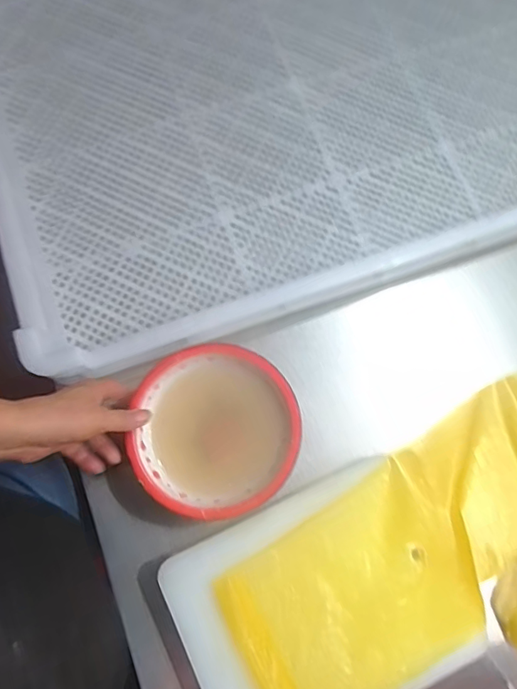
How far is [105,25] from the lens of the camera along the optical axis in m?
0.675

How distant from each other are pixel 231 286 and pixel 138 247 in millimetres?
123

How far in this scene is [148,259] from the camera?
23.34 inches

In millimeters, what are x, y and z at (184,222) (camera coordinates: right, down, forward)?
(-90, -147, 605)

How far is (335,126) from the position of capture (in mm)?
631

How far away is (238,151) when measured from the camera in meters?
0.627

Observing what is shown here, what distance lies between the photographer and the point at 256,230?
598 millimetres

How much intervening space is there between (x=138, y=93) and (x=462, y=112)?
1.388 feet

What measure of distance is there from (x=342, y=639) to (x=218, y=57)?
27.43 inches

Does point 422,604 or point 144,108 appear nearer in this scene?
point 422,604

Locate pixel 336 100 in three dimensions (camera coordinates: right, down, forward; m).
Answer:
(0.099, -0.312, 0.640)

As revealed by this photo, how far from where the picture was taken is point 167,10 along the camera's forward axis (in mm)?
672

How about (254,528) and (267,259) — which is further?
(267,259)

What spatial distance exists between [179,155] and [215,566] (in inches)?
19.10

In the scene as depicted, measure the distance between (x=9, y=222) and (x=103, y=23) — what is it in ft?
0.995

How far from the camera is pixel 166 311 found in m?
0.579

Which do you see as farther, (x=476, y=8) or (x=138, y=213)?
(x=476, y=8)

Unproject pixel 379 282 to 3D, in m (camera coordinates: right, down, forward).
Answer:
(0.140, -0.072, 0.574)

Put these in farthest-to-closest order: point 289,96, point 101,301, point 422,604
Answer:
point 289,96 → point 101,301 → point 422,604

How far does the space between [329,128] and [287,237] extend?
0.159 metres

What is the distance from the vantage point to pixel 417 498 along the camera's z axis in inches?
19.28

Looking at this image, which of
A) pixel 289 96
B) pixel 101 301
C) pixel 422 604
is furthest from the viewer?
pixel 289 96

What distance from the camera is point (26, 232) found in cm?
61.1
